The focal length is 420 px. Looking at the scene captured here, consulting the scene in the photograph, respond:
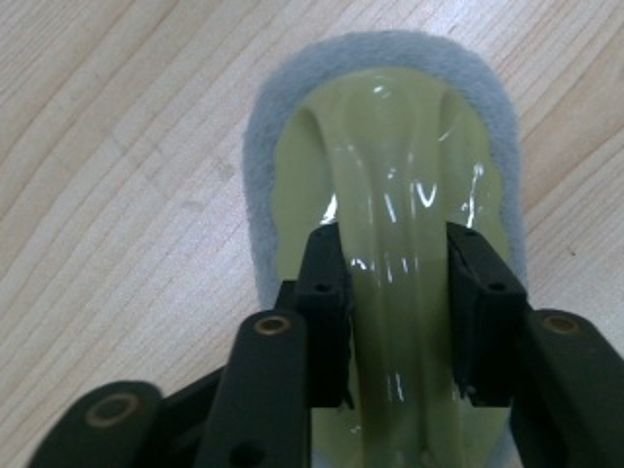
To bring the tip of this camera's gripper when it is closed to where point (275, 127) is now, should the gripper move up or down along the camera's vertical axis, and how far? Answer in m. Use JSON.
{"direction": "up", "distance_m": 0.041}

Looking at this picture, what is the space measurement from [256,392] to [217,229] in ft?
0.315

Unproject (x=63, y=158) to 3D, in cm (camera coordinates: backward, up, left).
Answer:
(-15.3, 2.6, 8.5)

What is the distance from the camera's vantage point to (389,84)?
8.8 centimetres

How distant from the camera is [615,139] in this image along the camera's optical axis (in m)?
0.128

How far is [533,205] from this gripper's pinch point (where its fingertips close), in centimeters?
6.0

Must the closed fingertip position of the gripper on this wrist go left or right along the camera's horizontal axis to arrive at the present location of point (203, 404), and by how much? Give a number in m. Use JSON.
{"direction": "left", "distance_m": 0.037}

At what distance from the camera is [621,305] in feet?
0.431

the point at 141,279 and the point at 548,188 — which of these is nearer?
the point at 548,188

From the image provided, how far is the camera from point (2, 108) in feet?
0.508

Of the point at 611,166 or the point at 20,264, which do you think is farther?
the point at 20,264

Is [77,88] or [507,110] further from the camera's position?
[77,88]

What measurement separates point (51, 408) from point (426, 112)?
166mm

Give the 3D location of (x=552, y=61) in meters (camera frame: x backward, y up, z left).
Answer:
(-0.129, 0.055, -0.077)

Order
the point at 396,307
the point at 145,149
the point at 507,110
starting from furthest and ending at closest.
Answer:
the point at 145,149
the point at 507,110
the point at 396,307

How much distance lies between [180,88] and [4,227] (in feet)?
0.262

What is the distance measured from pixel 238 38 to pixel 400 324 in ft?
0.359

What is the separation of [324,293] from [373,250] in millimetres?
15

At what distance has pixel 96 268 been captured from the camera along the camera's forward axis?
155 mm

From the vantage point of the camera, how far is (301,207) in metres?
0.109

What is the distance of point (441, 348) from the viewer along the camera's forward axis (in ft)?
0.275

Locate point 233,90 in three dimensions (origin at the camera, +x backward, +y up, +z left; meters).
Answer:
(-0.143, 0.048, 0.026)

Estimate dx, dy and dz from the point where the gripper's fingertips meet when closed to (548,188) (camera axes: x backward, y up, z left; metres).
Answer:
(-0.020, 0.023, -0.058)

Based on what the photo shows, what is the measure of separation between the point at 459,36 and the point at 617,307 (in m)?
0.103

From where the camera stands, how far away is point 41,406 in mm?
162

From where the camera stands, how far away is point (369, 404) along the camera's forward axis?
0.278 ft

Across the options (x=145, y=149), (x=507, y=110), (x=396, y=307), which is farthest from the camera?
(x=145, y=149)
